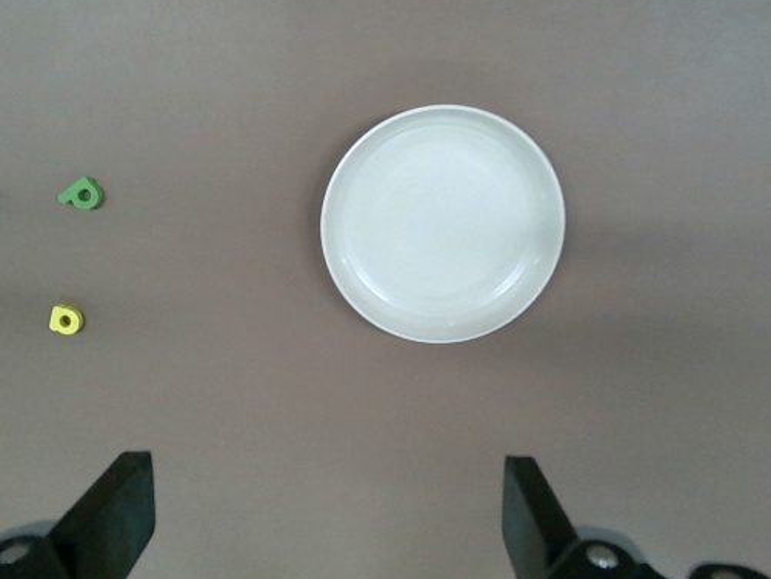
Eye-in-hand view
> What move in the gripper's own frame would carry the fingertips to the beige plate at (445, 224)? Roughly is fine.
Right: 75 mm, then up: 43 mm, then forward: 347 mm.
